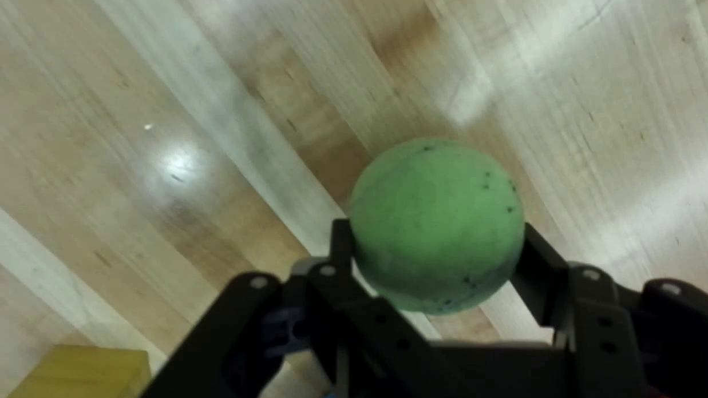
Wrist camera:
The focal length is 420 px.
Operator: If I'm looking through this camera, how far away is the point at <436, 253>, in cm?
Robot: 13.7 centimetres
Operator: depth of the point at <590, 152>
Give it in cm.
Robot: 18.6 centimetres
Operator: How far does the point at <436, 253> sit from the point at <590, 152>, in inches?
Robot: 3.9 inches
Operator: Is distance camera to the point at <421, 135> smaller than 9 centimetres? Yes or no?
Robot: no
